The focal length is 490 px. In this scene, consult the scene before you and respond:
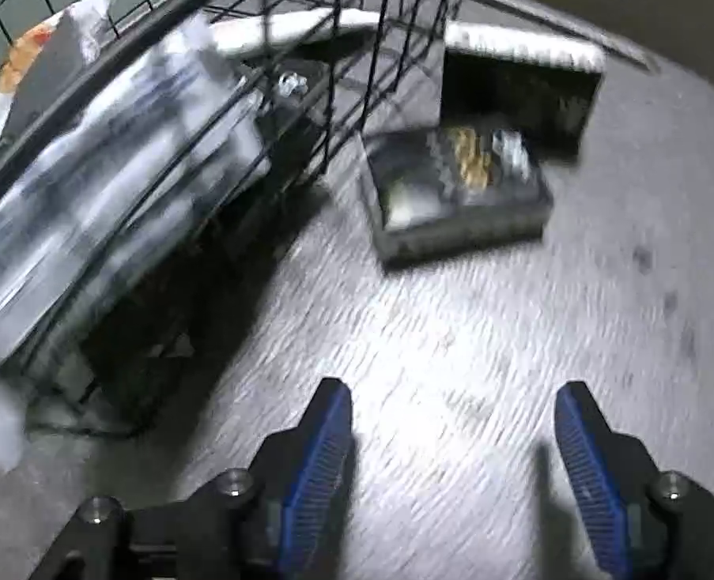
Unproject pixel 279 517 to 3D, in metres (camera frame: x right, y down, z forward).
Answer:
(-0.015, 0.039, 0.078)

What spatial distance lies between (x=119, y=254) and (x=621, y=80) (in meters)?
0.247

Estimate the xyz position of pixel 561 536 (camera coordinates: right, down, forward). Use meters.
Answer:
(0.060, 0.079, 0.129)

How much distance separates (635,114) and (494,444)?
0.581 ft

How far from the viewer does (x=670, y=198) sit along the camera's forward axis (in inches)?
7.05

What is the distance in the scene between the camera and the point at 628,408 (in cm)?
14.4

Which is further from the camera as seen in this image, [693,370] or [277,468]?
[693,370]

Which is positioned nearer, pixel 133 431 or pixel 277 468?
pixel 277 468

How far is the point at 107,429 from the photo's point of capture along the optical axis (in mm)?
157

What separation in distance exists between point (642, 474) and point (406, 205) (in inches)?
4.45

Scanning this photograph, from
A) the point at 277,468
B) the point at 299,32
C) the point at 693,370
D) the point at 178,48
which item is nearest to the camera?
the point at 277,468

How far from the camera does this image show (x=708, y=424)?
0.446ft

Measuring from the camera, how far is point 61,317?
8.9 cm

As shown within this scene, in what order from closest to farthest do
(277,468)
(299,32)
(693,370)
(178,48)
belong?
(277,468)
(178,48)
(693,370)
(299,32)

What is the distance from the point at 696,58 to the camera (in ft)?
1.889

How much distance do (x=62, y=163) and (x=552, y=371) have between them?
154 millimetres

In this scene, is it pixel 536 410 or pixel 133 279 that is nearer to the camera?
pixel 133 279

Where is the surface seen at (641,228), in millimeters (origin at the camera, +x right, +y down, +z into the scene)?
(116, -25, 174)

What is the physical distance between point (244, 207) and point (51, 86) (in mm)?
97

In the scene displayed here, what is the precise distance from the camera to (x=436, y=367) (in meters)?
0.158

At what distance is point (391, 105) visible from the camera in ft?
0.700

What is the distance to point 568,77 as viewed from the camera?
0.159 metres

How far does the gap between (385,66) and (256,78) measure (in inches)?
5.38
